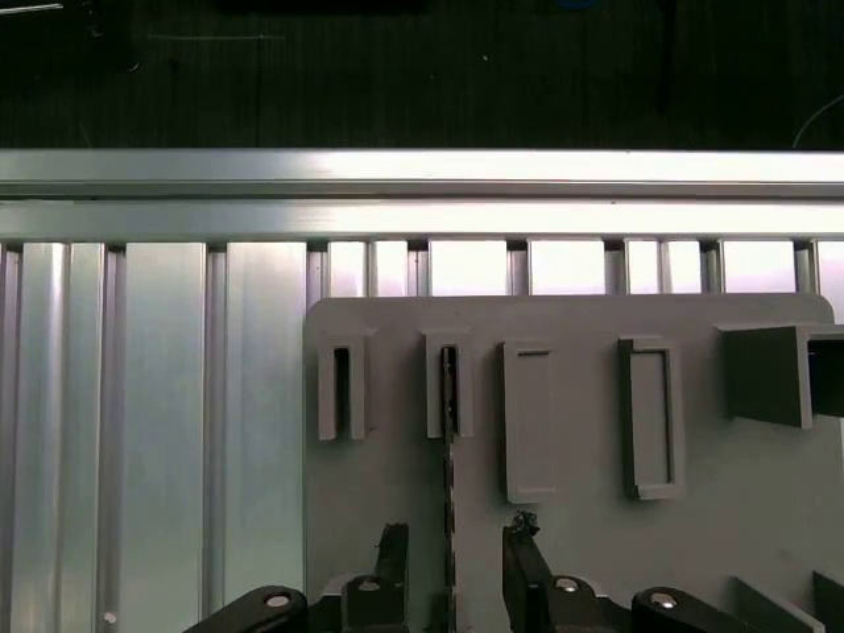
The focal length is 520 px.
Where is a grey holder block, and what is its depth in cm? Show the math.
Position in the image: (783, 369)
Edges: (782, 326), (782, 423)
Apparent span = 423 - 326 = 97 px
Physical span: about 3.2 cm
Distance = focal length * physical span / apparent span = 520 * 3.2 / 97 = 17.2 cm
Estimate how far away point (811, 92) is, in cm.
109.1
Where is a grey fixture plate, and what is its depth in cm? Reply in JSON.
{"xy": [754, 514], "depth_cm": 19.9}
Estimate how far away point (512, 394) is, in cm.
18.8
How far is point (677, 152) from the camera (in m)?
0.211
